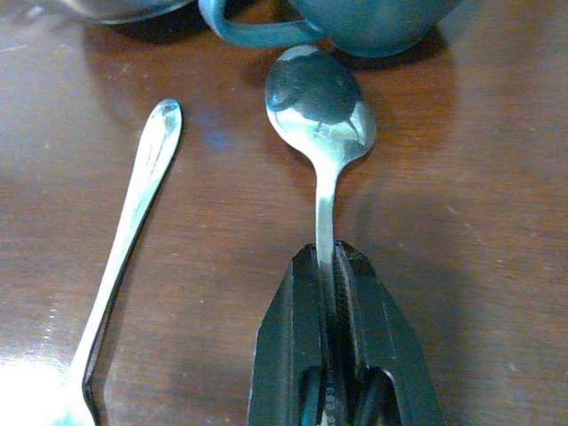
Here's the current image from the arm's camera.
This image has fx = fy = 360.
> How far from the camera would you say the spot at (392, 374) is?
0.066m.
